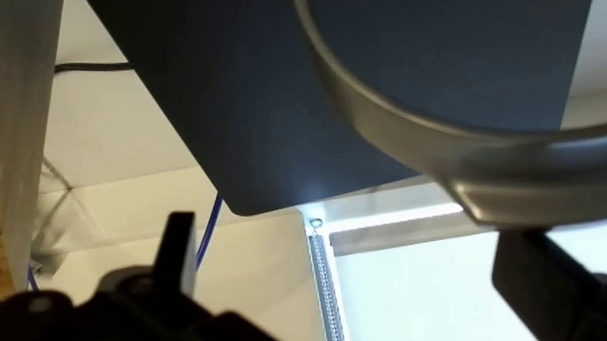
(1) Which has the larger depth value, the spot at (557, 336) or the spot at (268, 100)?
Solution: The spot at (268, 100).
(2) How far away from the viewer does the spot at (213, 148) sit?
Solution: Roughly 11.9 inches from the viewpoint.
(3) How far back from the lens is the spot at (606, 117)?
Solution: The depth is 35.4 inches.
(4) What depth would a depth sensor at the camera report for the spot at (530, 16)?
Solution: Somewhere near 10.3 inches.
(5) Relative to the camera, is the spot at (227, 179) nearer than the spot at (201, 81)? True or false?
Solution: False.
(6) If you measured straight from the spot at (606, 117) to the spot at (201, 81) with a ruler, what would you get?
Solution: Straight line: 31.9 inches.
